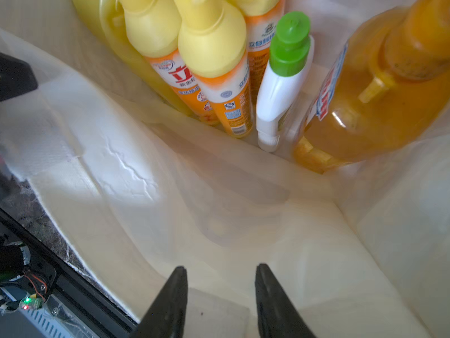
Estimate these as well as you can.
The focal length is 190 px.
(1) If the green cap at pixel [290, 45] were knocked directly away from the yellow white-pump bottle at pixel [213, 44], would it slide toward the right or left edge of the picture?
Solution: Right.
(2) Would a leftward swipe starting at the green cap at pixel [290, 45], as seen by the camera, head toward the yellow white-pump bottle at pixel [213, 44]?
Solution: Yes.
